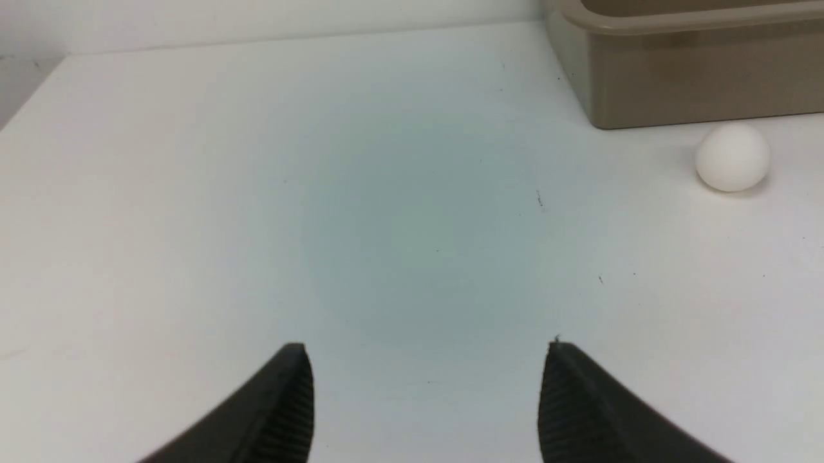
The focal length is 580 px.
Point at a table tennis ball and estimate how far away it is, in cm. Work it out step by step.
Location: (733, 157)
Edge pixels: (732, 123), (732, 192)
Apparent size = 192 − 123 = 69 px
Physical size ≈ 4.1 cm
Distance = focal length × physical size ÷ apparent size = 580 × 4.1 ÷ 69 = 34.5 cm
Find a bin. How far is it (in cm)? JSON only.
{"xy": [695, 84], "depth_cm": 38.2}
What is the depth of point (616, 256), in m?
0.32
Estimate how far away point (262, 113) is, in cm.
44.0
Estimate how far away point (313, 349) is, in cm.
28.1
